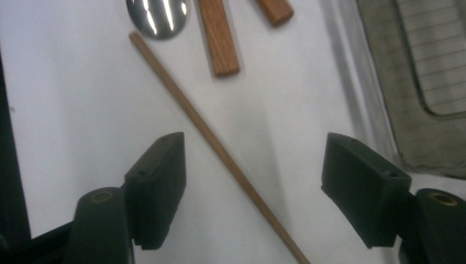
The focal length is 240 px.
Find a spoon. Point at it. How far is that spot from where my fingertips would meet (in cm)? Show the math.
Where the fingertips would meet: at (251, 145), depth: about 11.2 cm
Spoon: at (157, 15), depth: about 15.8 cm
Forward = object depth - fingertip depth = 15.8 - 11.2 = 4.6 cm
Right of the fingertips: about -5.9 cm
Down from the fingertips: about -8.4 cm
Distance = sqrt(forward^2 + right^2 + down^2) = sqrt(4.6^2 + (-5.9)^2 + (-8.4)^2) = 11.2 cm
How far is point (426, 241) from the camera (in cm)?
5.2
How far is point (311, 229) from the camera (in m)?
0.15
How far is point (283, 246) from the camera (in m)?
0.15
